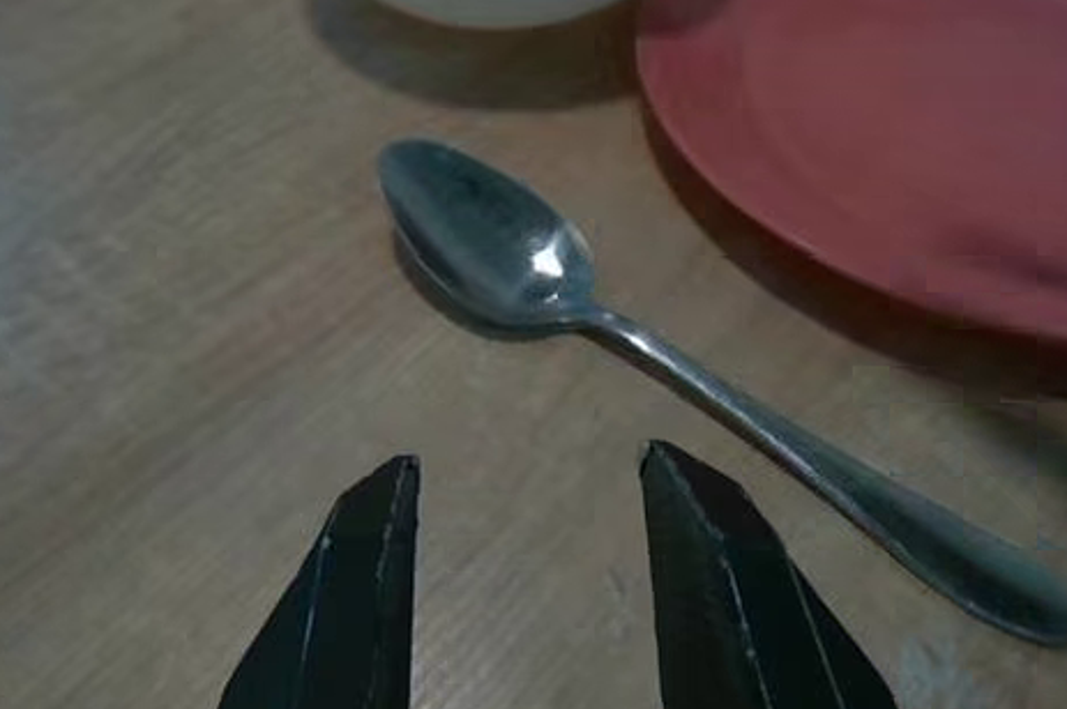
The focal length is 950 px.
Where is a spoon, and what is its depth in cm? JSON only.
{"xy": [480, 240], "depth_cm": 24.5}
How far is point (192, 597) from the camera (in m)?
0.205
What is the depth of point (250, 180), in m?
0.283
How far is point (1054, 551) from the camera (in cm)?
20.4
